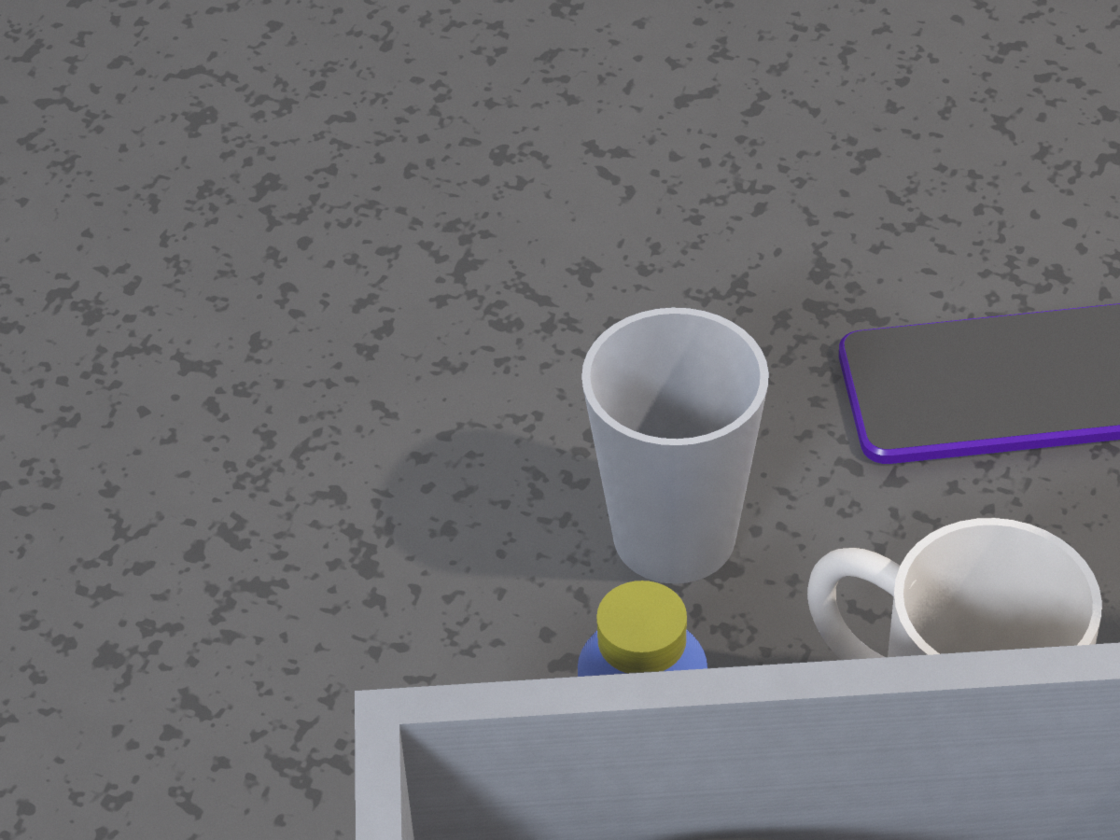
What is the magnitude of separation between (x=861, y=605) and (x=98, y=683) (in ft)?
0.944

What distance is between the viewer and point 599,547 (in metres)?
1.043

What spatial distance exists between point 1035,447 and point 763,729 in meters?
0.259

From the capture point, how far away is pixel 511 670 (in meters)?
1.005

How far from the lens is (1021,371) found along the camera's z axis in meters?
1.086

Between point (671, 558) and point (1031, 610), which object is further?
point (671, 558)

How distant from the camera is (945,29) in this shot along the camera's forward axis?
1.239 metres

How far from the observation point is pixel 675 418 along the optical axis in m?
1.032

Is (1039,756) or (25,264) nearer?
(1039,756)

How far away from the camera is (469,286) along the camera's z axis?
1.138 m

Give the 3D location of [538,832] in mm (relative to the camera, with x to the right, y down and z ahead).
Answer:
(-7, 136, 894)

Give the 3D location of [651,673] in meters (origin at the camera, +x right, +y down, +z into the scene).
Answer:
(0.029, 0.080, 0.854)

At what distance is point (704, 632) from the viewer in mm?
1014

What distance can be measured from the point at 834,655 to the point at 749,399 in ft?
0.331

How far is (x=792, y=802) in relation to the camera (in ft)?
2.917

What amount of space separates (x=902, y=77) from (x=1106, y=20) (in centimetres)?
10.3

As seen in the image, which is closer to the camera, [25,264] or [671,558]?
[671,558]
